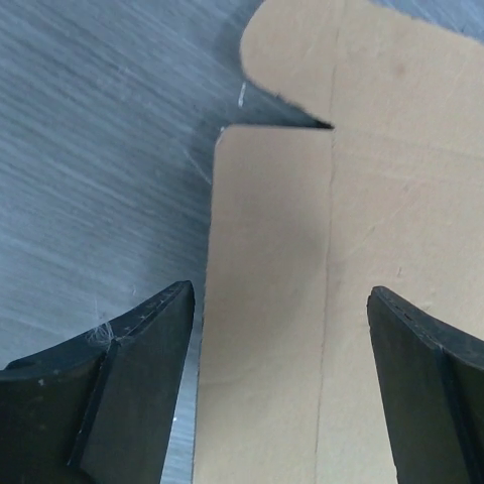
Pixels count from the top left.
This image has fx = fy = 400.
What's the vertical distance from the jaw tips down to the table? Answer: The drop is 4.7 cm.
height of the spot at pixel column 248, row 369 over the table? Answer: It's 1.5 cm up.
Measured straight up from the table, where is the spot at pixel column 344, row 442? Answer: It's 2.0 cm up.
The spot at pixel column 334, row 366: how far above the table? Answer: Its height is 1.5 cm.
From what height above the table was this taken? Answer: The camera is at 18.0 cm.
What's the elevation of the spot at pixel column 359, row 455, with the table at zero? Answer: Its height is 2.1 cm.
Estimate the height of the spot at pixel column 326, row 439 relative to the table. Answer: Its height is 2.0 cm.
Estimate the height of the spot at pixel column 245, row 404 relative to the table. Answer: Its height is 1.7 cm.
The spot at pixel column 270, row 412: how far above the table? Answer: Its height is 1.8 cm.
